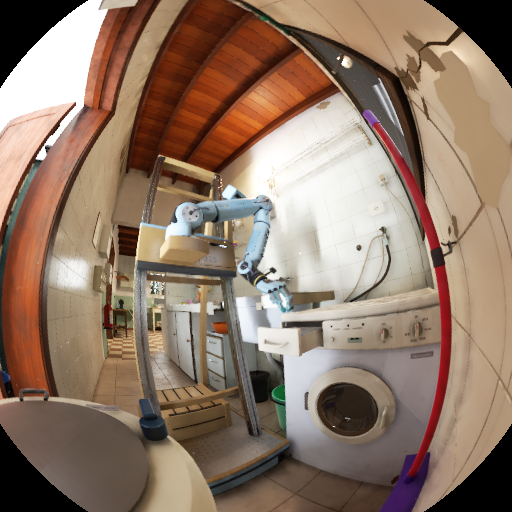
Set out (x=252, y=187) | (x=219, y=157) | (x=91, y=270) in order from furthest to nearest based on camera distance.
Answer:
(x=219, y=157), (x=252, y=187), (x=91, y=270)

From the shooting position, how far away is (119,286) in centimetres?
519.5

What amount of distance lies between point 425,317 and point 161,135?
2974 mm

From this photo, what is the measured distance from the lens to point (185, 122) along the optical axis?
175.4 centimetres

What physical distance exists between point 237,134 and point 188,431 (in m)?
2.830

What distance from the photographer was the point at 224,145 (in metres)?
2.264

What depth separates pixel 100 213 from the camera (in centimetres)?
140.0

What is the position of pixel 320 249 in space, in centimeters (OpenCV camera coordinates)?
(45.0, -4.5, 123.5)

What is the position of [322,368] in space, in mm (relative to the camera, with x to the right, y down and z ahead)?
(233, 395, 535)

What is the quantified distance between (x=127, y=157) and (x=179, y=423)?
10.490ft

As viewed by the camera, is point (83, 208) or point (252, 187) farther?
point (252, 187)

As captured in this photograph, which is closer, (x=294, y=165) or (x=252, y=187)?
(x=294, y=165)

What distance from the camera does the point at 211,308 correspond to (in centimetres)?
136.2

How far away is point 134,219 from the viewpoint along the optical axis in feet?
8.164

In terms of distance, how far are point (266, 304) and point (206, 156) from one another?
8.346 feet

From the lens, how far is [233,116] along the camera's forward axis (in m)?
1.723

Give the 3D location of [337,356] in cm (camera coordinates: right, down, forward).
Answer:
(26.9, 33.1, 50.5)

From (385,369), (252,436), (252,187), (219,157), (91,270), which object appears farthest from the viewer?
(219,157)

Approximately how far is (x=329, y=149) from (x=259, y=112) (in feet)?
3.431

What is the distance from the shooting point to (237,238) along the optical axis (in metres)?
2.072

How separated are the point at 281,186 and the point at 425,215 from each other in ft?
4.988

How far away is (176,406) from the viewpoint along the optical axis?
0.509 meters
